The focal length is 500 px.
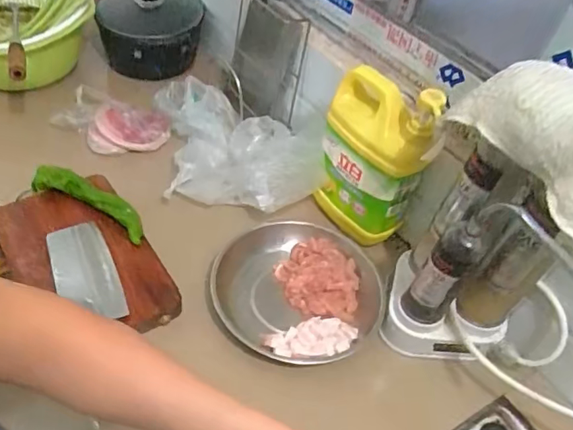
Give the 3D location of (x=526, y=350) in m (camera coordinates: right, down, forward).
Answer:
(0.289, 0.170, 0.655)

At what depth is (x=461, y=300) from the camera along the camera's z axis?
610mm

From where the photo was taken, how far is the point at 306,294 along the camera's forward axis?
0.688m

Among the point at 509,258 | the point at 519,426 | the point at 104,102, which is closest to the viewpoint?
the point at 509,258

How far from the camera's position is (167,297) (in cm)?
62.3

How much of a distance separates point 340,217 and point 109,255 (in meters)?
0.341

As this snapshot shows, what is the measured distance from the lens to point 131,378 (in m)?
0.355

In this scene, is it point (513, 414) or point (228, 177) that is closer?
point (513, 414)

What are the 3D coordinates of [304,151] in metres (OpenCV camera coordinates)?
(0.020, -0.084, 0.711)

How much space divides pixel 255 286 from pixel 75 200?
0.294 metres

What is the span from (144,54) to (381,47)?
0.495 meters

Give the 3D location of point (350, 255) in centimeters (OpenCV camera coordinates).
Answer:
(8.7, 6.1, 74.1)

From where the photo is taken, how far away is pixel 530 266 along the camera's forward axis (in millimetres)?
562

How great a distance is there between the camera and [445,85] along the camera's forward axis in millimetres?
672

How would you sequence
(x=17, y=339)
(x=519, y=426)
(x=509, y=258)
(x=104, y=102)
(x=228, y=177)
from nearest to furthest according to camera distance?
(x=17, y=339) → (x=509, y=258) → (x=519, y=426) → (x=228, y=177) → (x=104, y=102)

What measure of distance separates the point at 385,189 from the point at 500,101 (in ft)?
0.691

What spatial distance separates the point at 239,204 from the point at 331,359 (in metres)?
0.304

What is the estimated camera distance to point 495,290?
0.586 metres

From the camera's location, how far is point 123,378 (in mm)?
354

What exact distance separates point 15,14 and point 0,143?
254mm

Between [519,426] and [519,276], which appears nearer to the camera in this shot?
[519,276]

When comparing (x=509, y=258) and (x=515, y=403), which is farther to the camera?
(x=515, y=403)

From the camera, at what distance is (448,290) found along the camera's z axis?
58.5 centimetres
